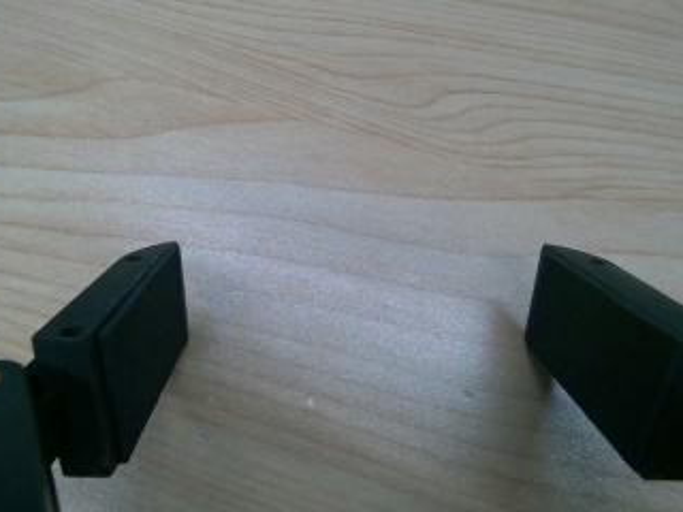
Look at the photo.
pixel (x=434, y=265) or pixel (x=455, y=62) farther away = Pixel (x=455, y=62).
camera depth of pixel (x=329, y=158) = 12.6 centimetres.
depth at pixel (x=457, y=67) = 14.4 centimetres.
